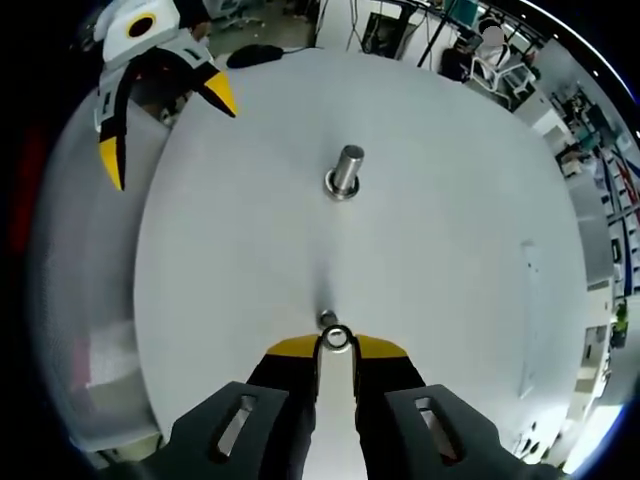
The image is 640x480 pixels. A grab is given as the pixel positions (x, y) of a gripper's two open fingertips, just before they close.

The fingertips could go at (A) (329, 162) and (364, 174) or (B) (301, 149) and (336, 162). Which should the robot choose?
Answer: A

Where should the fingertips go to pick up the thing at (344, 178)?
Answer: [[324, 166], [366, 181]]

